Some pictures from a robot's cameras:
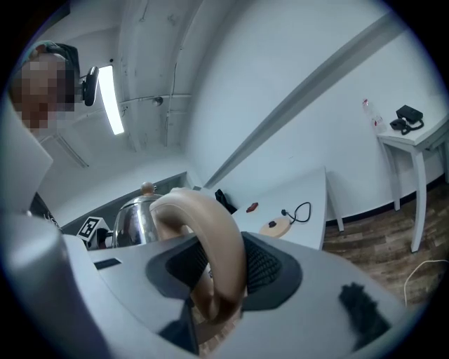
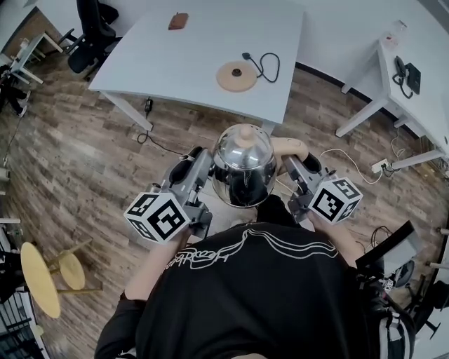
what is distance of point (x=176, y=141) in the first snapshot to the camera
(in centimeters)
Roughly 290 centimetres.
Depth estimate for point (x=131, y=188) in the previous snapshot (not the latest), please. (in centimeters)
Roughly 201 centimetres.
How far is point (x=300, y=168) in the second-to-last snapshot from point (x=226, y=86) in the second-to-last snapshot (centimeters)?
Roughly 139 centimetres.
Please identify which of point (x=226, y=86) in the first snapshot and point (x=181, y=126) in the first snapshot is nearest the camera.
Point (x=226, y=86) in the first snapshot.
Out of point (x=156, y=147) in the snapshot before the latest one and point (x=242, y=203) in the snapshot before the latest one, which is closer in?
Point (x=242, y=203) in the snapshot before the latest one.
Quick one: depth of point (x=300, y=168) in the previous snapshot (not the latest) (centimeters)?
Roughly 103 centimetres.
